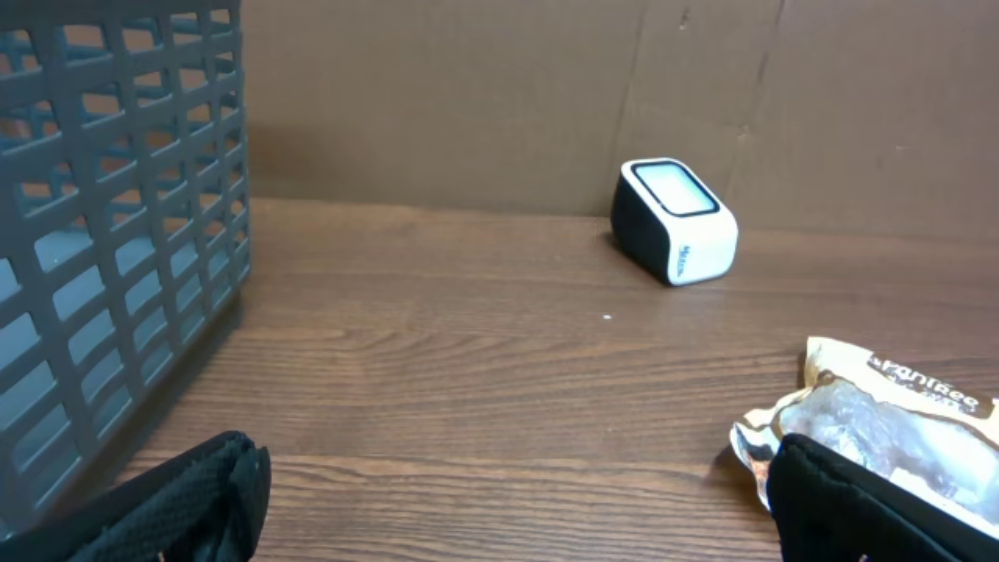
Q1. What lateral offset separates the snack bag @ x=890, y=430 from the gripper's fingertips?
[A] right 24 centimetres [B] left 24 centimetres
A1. A

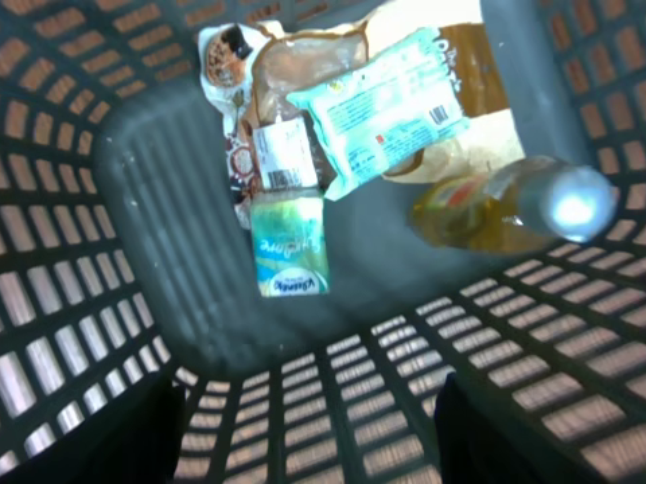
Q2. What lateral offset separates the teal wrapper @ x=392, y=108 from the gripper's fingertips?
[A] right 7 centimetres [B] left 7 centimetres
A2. A

